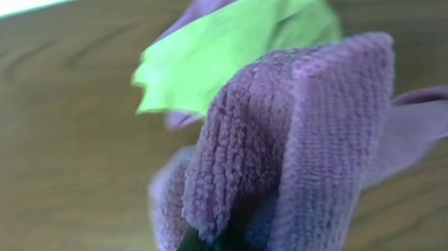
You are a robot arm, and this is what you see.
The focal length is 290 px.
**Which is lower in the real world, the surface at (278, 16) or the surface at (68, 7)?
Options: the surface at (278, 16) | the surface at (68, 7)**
the surface at (68, 7)

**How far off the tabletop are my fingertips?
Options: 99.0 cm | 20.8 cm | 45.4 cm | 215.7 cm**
20.8 cm

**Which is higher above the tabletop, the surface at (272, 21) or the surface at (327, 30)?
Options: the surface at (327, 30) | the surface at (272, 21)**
the surface at (272, 21)

